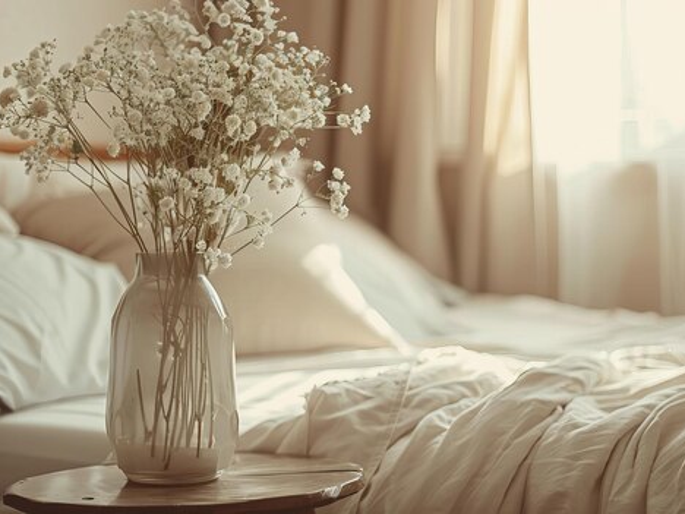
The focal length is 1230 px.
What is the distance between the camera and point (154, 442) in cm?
133

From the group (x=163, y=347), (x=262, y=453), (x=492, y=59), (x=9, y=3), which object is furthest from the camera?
(x=492, y=59)

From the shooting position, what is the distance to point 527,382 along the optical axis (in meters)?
1.55

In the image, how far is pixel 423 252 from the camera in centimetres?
348

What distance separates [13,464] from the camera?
1.74 metres

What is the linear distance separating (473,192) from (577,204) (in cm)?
31

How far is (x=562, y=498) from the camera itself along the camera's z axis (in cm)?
136

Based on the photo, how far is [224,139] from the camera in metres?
1.38

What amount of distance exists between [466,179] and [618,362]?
1.59 m

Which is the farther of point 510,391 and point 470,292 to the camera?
point 470,292

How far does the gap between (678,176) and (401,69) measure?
867 millimetres

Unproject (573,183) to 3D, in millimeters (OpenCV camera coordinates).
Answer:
(607, -193, 3225)

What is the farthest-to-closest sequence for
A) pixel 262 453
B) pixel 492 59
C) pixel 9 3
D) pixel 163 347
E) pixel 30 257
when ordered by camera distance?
1. pixel 492 59
2. pixel 9 3
3. pixel 30 257
4. pixel 262 453
5. pixel 163 347

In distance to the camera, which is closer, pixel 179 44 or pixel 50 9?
pixel 179 44

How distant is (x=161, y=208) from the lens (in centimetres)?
131

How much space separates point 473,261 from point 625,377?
68.2 inches

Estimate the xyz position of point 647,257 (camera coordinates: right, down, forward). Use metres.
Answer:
(0.80, 0.00, 3.22)

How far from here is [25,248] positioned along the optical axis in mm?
2099

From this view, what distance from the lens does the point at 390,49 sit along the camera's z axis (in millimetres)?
3543

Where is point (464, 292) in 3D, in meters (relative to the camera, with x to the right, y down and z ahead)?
(0.33, 0.10, 3.32)

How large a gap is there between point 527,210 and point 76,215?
140 centimetres

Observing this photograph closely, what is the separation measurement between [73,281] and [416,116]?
1580mm

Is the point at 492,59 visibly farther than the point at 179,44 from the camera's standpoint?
Yes
